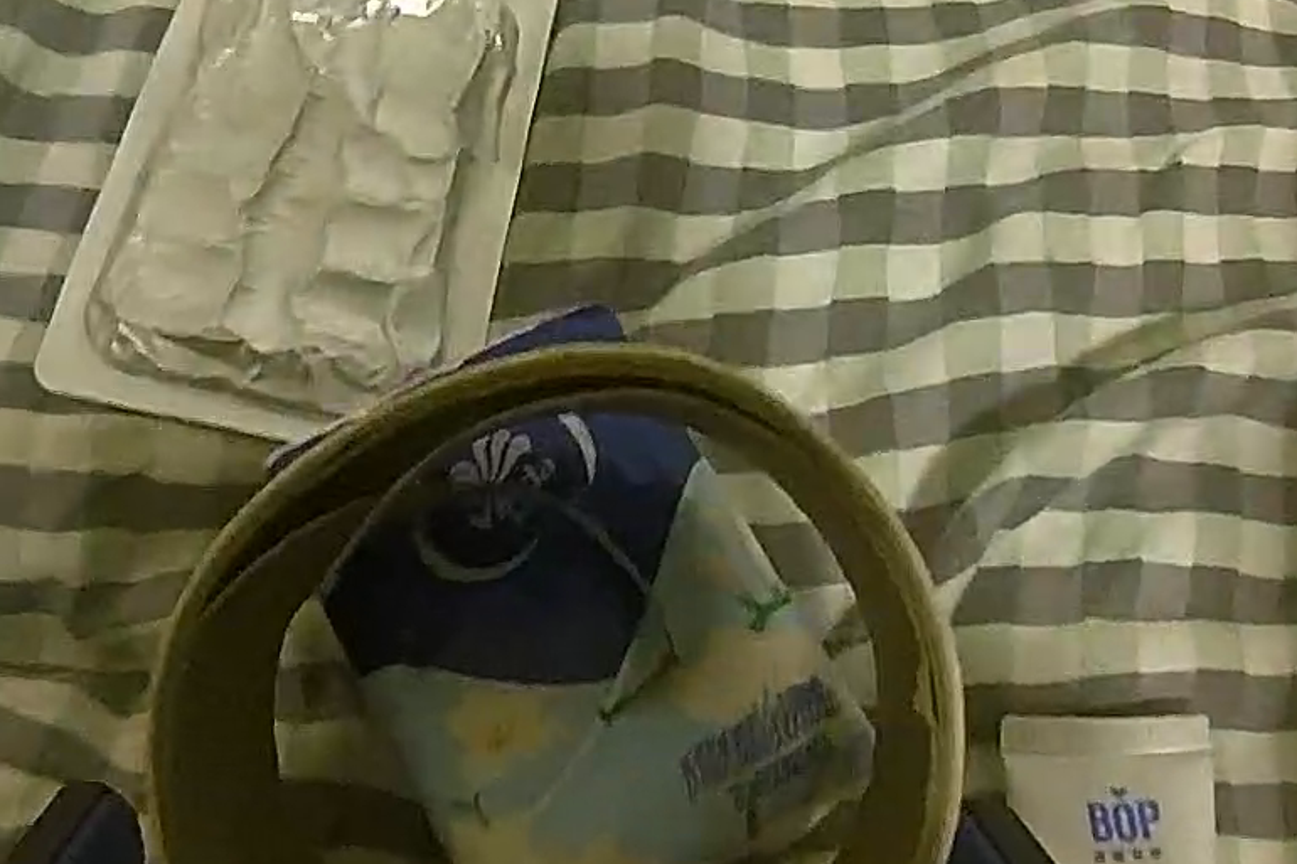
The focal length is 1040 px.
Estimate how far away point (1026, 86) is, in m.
0.159
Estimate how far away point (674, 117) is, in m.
0.164
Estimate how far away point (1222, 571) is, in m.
0.133
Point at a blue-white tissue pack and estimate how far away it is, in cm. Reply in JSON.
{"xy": [600, 689], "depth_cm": 11.7}
